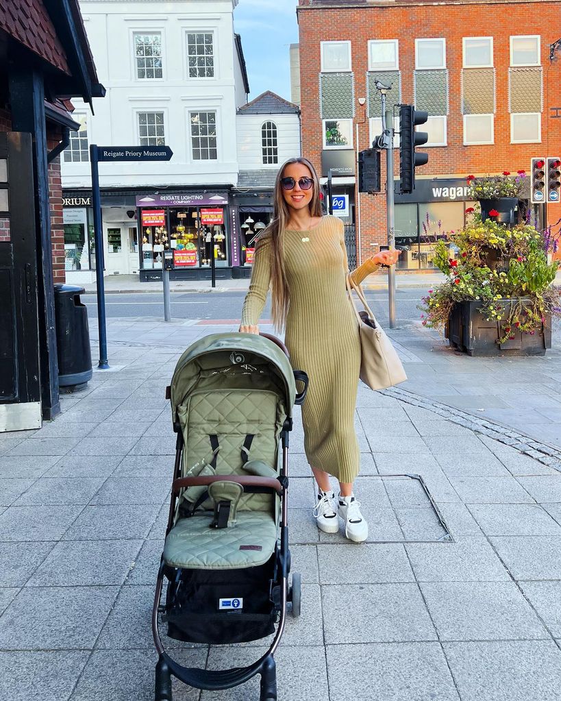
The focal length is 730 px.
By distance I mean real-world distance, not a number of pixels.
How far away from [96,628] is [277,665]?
2.76ft

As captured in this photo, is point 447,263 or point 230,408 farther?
point 447,263

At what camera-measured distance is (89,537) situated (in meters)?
4.16

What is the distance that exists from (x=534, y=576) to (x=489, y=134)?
30.6 m

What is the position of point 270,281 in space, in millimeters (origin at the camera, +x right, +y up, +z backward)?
(-52, 375, -3965)

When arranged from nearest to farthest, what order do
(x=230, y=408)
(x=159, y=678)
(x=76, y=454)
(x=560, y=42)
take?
(x=159, y=678)
(x=230, y=408)
(x=76, y=454)
(x=560, y=42)

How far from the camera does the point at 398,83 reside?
3108 cm

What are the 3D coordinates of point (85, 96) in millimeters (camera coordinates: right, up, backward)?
(-2021, 2633, -7602)

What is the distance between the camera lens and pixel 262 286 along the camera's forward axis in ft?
12.8

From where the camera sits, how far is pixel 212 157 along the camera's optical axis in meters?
31.4

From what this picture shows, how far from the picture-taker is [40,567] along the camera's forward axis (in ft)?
12.5

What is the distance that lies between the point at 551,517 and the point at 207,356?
8.06 feet

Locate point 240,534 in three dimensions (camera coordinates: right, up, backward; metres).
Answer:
(-0.15, -0.69, -2.74)

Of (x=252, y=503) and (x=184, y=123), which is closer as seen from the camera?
(x=252, y=503)

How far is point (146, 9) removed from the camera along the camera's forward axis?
3053 centimetres

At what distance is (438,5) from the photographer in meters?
30.8

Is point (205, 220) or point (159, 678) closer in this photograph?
point (159, 678)

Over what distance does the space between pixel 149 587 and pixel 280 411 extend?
1124 millimetres

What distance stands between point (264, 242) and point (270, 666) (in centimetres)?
214

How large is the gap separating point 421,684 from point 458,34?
32683 mm

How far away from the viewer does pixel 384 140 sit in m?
13.1

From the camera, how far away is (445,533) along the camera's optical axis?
163 inches

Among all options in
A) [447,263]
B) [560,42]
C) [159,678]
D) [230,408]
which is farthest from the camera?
[560,42]
